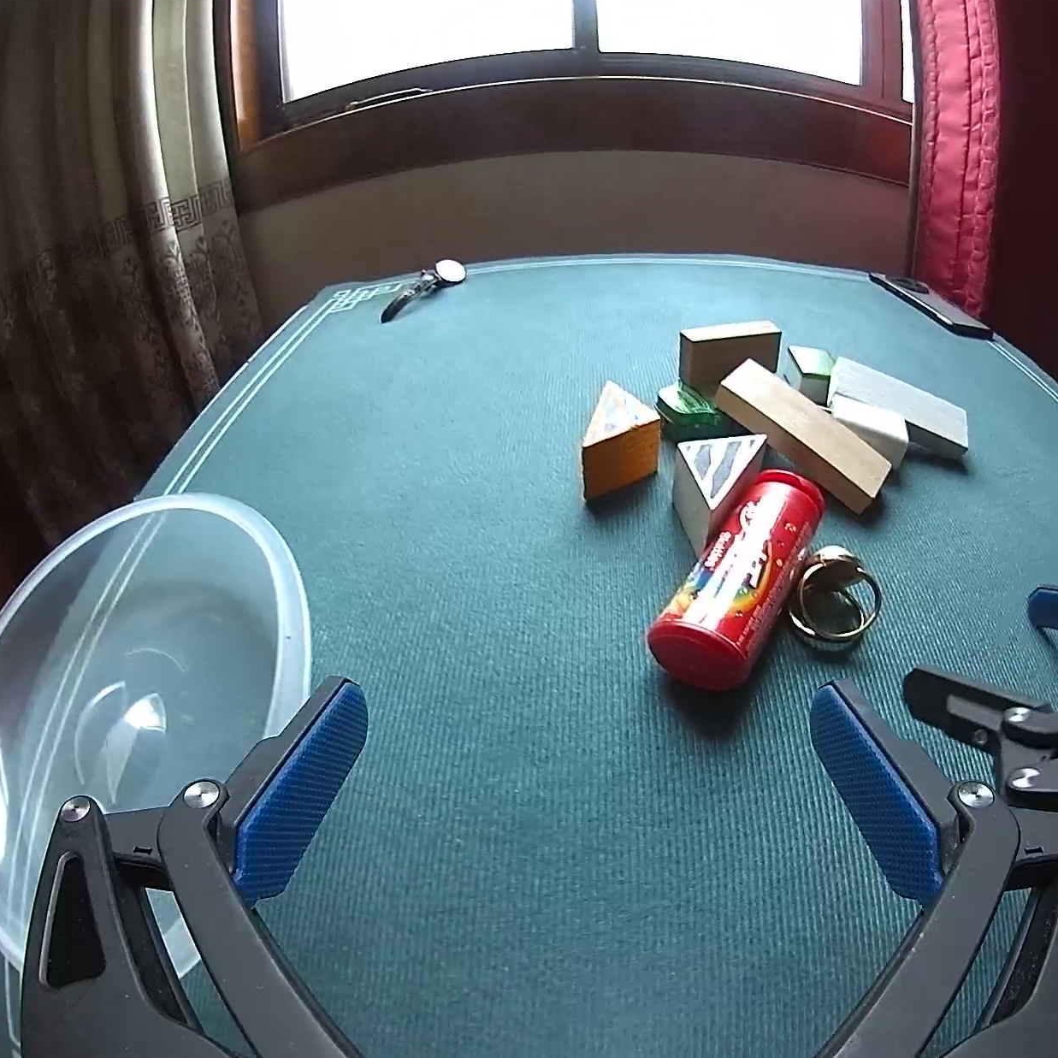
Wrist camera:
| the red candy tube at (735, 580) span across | 3.3 centimetres |
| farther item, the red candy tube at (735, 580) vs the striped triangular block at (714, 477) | The striped triangular block |
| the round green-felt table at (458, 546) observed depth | 21.6 centimetres |
